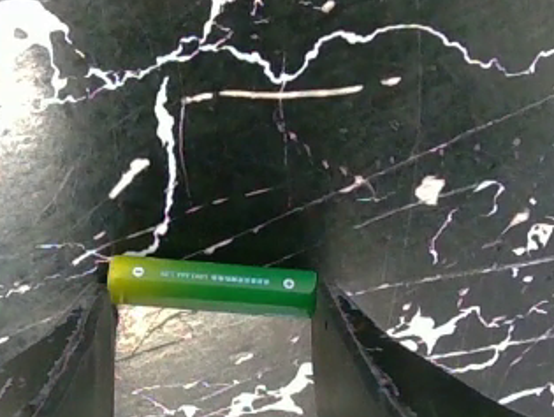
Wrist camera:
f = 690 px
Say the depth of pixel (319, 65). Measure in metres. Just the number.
0.138
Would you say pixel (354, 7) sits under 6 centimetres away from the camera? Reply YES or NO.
NO.
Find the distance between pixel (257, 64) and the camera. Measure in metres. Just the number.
0.136
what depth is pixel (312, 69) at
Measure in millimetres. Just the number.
138
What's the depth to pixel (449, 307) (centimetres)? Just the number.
16.5
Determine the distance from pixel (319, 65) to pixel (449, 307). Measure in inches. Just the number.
2.6
